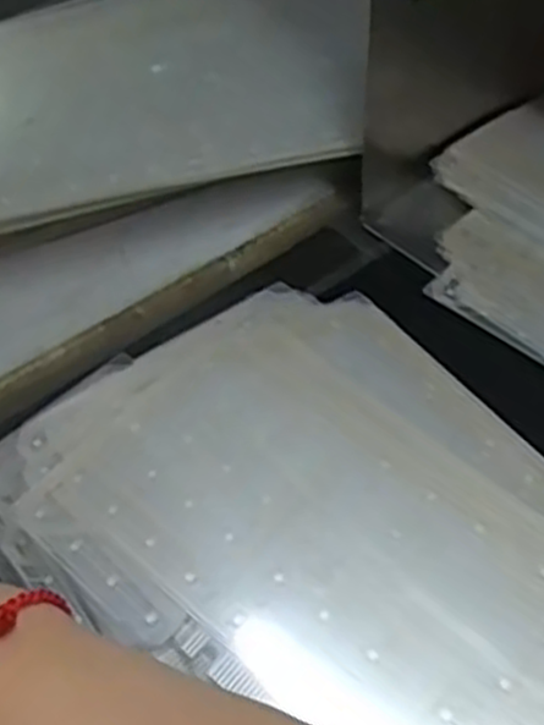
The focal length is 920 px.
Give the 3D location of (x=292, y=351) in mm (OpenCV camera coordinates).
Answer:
(8, -5, 364)

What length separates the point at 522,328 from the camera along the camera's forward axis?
0.40 meters

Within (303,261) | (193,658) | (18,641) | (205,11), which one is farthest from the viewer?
(205,11)

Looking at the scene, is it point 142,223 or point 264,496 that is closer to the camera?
point 264,496

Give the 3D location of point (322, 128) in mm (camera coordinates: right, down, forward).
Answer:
(25, -115, 448)

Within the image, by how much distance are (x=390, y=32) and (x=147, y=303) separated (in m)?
0.17

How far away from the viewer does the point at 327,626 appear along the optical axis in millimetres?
290

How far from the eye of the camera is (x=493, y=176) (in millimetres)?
461

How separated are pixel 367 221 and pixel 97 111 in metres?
0.14

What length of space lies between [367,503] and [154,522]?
0.07 m

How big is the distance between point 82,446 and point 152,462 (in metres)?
0.03

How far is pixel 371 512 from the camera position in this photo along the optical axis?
1.024 ft

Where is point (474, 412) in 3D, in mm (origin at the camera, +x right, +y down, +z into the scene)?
(73, 18, 340)

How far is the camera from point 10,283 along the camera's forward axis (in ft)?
1.40

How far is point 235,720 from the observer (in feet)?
0.77

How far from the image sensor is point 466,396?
0.35 metres

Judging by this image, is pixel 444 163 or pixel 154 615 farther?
pixel 444 163

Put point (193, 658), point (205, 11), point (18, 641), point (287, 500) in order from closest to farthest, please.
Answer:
point (18, 641) < point (193, 658) < point (287, 500) < point (205, 11)

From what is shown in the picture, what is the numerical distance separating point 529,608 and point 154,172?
0.25 meters

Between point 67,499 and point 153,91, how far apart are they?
0.719 ft

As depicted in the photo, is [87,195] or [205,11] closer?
[87,195]

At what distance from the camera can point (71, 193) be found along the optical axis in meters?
0.41

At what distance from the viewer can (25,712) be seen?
0.760ft
